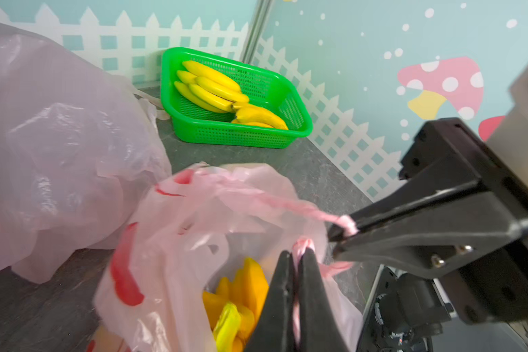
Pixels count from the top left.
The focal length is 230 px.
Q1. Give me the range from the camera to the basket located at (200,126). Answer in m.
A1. About 0.469m.

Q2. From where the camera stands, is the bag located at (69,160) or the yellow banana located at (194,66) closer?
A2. The bag.

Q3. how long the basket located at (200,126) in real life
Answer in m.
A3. About 0.384m.

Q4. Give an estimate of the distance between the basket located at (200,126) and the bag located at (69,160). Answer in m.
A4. About 0.233m.

